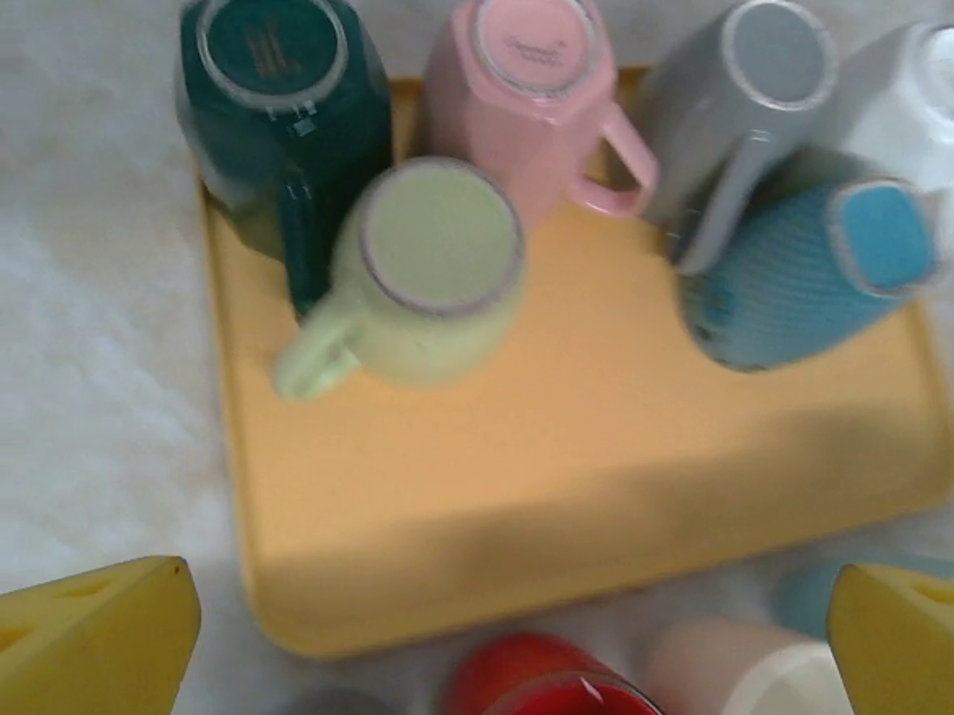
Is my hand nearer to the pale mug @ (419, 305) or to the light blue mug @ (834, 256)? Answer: the pale mug
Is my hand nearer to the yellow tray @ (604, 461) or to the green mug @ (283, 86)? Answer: the green mug
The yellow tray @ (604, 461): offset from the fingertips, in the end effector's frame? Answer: right by 1.8 in, down by 4.5 in, forward by 7.8 in
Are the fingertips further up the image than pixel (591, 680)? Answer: yes
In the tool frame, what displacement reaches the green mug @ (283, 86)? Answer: left by 2.9 in, up by 2.4 in, forward by 6.0 in
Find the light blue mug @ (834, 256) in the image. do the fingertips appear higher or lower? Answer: lower
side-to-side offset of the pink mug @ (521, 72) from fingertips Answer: right by 0.1 in
